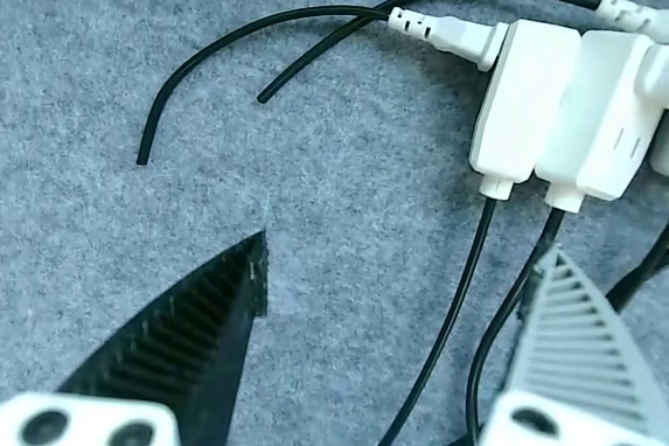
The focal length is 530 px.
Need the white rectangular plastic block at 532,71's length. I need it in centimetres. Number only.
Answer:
5.5
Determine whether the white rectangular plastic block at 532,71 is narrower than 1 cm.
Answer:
No
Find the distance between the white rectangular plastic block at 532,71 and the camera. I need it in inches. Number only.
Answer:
6.3
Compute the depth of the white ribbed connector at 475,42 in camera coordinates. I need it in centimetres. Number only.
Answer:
16.8
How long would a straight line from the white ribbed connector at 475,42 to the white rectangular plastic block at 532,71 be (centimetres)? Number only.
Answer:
2.0
